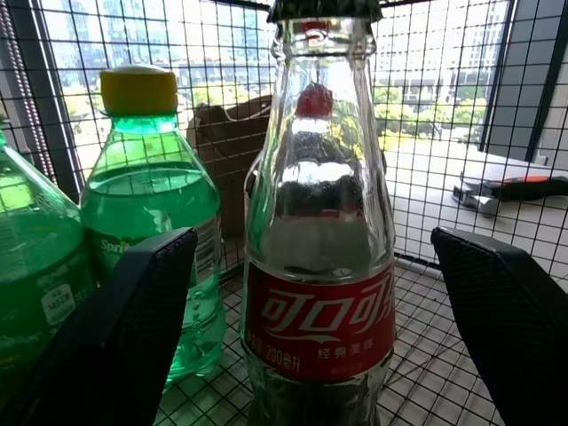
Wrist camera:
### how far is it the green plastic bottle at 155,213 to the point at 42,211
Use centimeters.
roughly 4.0 centimetres

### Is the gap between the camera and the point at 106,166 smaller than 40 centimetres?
yes

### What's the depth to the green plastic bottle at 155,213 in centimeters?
roughly 14.6 centimetres

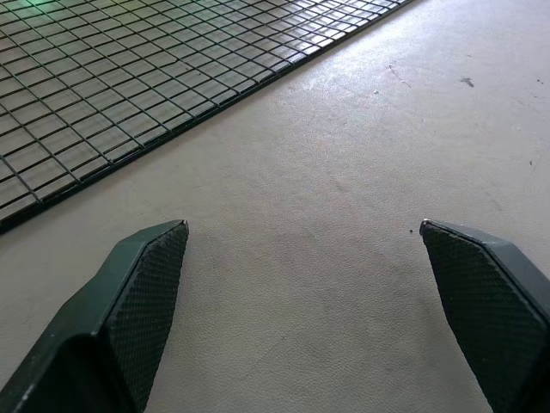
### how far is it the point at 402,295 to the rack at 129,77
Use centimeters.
roughly 14.9 centimetres

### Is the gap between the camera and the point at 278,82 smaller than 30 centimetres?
yes

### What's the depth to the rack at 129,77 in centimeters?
roughly 15.9 centimetres

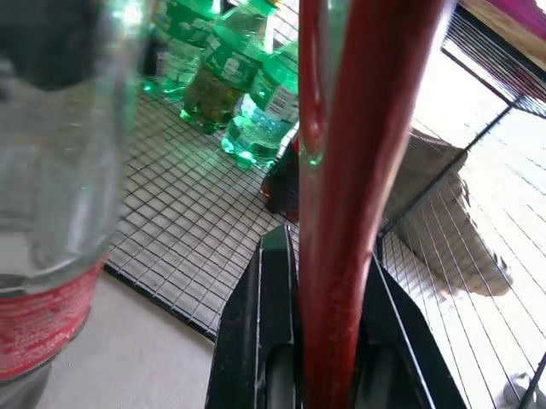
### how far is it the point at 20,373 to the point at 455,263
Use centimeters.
roughly 42.8 centimetres

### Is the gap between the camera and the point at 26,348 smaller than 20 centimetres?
yes

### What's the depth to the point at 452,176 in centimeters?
roughly 38.3 centimetres

